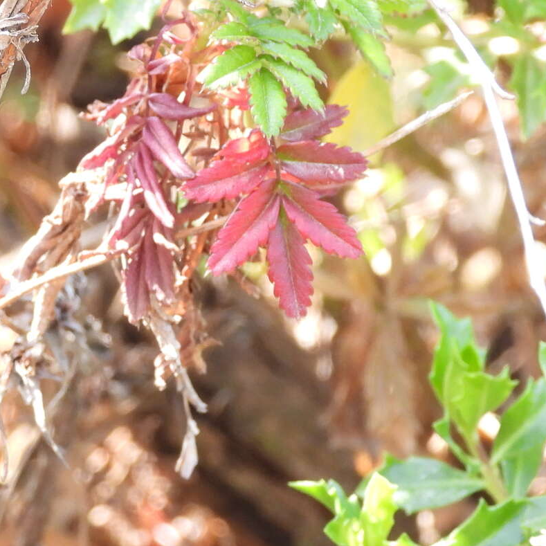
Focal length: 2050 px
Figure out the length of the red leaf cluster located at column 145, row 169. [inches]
2.3
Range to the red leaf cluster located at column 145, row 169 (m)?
0.405
